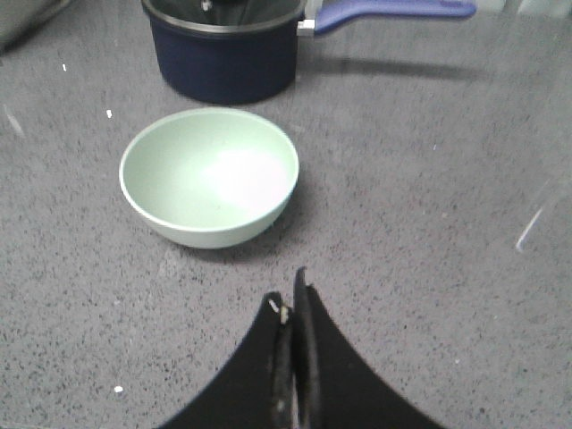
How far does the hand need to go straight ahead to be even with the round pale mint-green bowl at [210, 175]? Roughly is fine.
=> 28 centimeters
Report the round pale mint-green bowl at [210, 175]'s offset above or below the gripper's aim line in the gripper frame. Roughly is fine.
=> down: 4 centimeters
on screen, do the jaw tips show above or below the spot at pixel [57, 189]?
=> below
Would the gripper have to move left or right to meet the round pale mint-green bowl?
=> left
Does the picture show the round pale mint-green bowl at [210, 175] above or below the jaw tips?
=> above
